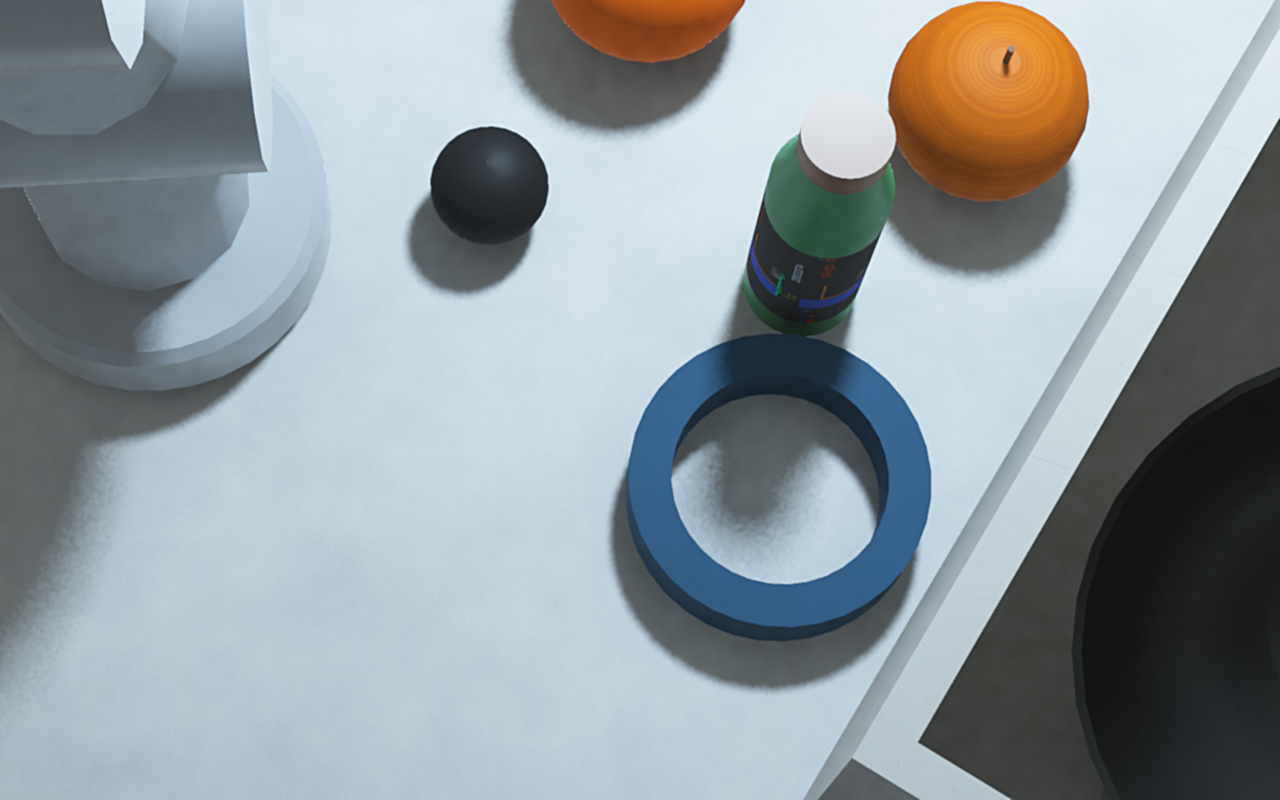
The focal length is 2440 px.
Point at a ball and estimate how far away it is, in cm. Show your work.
Position in the image: (489, 185)
Endpoints: (447, 143), (531, 227)
Span in the image = sqrt((531 - 447)**2 + (227 - 143)**2) = 119 px
True span ~ 4.2 cm
Depth = focal length * true span / span in the image = 2440 * 4.2 / 119 = 86.1 cm
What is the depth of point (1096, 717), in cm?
74.5
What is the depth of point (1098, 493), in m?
0.87
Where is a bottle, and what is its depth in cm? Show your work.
Position in the image: (821, 215)
Endpoints: (764, 191), (880, 235)
Span in the image = sqrt((880 - 764)**2 + (235 - 191)**2) = 124 px
True span ~ 4.1 cm
Depth = focal length * true span / span in the image = 2440 * 4.1 / 124 = 80.7 cm
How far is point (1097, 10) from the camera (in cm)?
93.5
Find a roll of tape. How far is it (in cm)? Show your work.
Position in the image: (818, 385)
Endpoints: (697, 618), (854, 355)
Span in the image = sqrt((854 - 697)**2 + (618 - 355)**2) = 306 px
True span ~ 10.9 cm
Depth = focal length * true span / span in the image = 2440 * 10.9 / 306 = 86.9 cm
